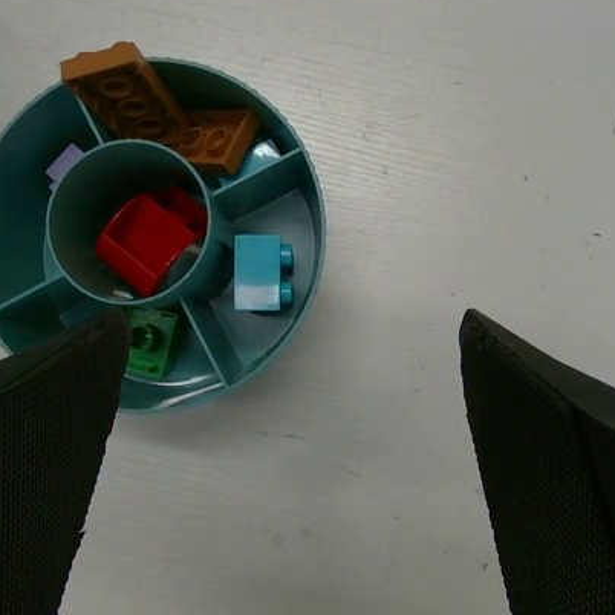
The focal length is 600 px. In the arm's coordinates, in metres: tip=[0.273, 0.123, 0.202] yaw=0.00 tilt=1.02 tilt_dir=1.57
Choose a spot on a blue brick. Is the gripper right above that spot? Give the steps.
Blue brick: at (263, 259)
Going straight down, the gripper lands at: (305, 330)
Offset right in the picture ≈ -0.016 m
Offset up in the picture ≈ 0.029 m
Picture right, in the arm's axes = (cos(yaw), sin(yaw)) = (cos(0.00), sin(0.00)) = (1.000, 0.000)
Picture up, in the arm's axes = (-sin(yaw), cos(yaw)) = (0.000, 1.000)
Move = offset right × picture right + offset up × picture up = -0.016 × (1.000, 0.000) + 0.029 × (0.000, 1.000) = (-0.016, 0.029) m
Goal = tip + move = (0.273, 0.123) + (-0.016, 0.029) = (0.257, 0.152) m
Length of the move = √((-0.016)² + 0.029²) = 0.033 m
Lined up (within 0.02 m)? 0.033 ≥ 0.02, so no
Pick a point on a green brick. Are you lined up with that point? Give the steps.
Green brick: at (152, 328)
Going straight down, the gripper lands at: (305, 330)
Offset right in the picture ≈ -0.073 m
Offset up in the picture ≈ 0.000 m
Picture right, in the arm's axes = (cos(yaw), sin(yaw)) = (cos(0.00), sin(0.00)) = (1.000, 0.000)
Picture up, in the arm's axes = (-sin(yaw), cos(yaw)) = (0.000, 1.000)
Move = offset right × picture right + offset up × picture up = -0.073 × (1.000, 0.000) + 0.000 × (0.000, 1.000) = (-0.073, 0.000) m
Goal = tip + move = (0.273, 0.123) + (-0.073, 0.000) = (0.200, 0.123) m
Length of the move = √((-0.073)² + 0.000²) = 0.073 m
Lined up (within 0.02 m)? 0.073 ≥ 0.02, so no
